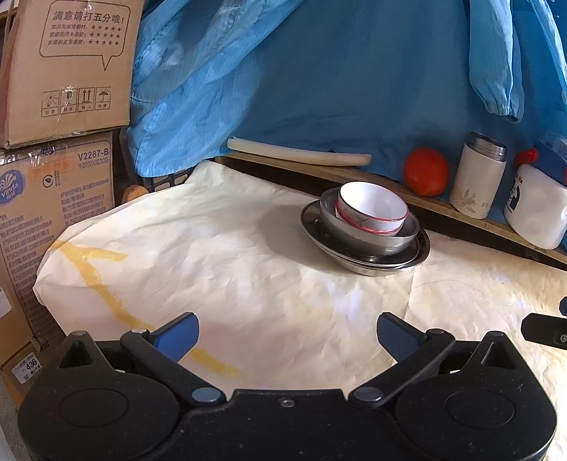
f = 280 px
1. Tell me the distance from the viewpoint to the spot at pixel x=363, y=149. Answer in centimeters. Round it. Digits only.
43
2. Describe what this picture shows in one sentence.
A robot gripper with blue pads reaches toward a table with a pale, crinkled covering, where a stack of bowls sits in front of a narrow shelf of items and a blue cloth, with cardboard boxes on the left.
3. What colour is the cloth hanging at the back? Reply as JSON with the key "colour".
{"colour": "blue"}
4. I'm trying to figure out if the steel bowl at x=370, y=236 or the paper-covered table at x=218, y=252 is closer to the camera. Which?
steel bowl
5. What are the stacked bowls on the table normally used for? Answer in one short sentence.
They are normally used for holding, mixing or serving food.
6. the spot at pixel x=201, y=225 further than 60cm from cam
No.
7. Camera distance of the spot at pixel x=335, y=119 (centimeters)? Round it. Digits only.
43
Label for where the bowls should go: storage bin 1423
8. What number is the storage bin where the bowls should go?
Storage bin 1423
